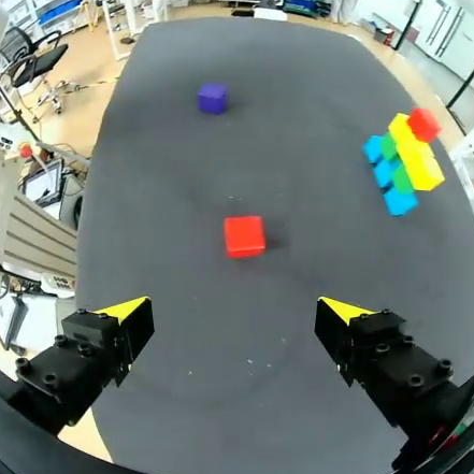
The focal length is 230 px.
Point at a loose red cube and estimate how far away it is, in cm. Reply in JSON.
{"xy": [245, 235], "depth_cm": 19.2}
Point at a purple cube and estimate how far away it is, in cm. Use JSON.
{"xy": [212, 98], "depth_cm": 25.9}
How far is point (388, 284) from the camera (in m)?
0.217
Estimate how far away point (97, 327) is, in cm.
6.1
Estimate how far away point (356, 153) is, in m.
0.284
